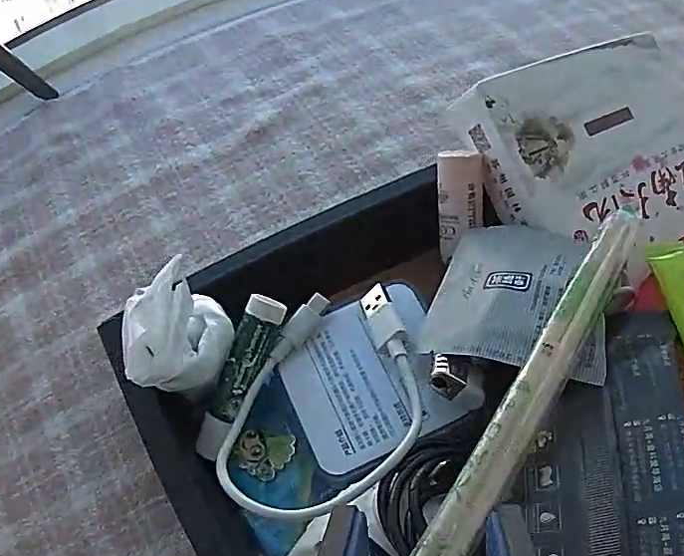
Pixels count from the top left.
Give the depth of the black tray at (180, 454) relative to the camera.
A) 37.3 centimeters B) 20.5 centimeters
Answer: B
How far is point (6, 502) from where the picture was taken?
A) 23.1 centimeters B) 13.5 centimeters
Answer: A
Would the wrapped chopsticks at (517, 424) be more than 40 centimeters from the camera in this shot?
A) No B) Yes
Answer: A
Tell me how far into the scene point (619, 499) sits, measured from the camera.
A) 16.3 centimeters B) 4.0 centimeters C) 6.4 centimeters D) 10.2 centimeters
Answer: A
What is the direct line distance between the black tray at (180, 454) and the wrapped chopsticks at (517, 424)?
A) 4.6 centimeters B) 7.3 centimeters C) 11.6 centimeters
Answer: C
Compute the depth of point (474, 131) in camera coordinates.
A) 52.9 centimeters B) 24.2 centimeters
Answer: B
Does point (402, 411) or point (333, 111) sit farther from the camera?
A) point (333, 111) B) point (402, 411)
Answer: A
